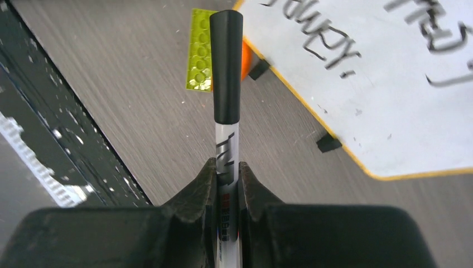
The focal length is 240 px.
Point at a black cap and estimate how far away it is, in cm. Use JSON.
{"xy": [227, 19], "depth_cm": 8.3}
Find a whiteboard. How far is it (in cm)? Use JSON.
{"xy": [370, 58], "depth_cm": 23.0}
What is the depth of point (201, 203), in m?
0.08
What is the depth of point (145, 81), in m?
0.34
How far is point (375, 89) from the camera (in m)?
0.25
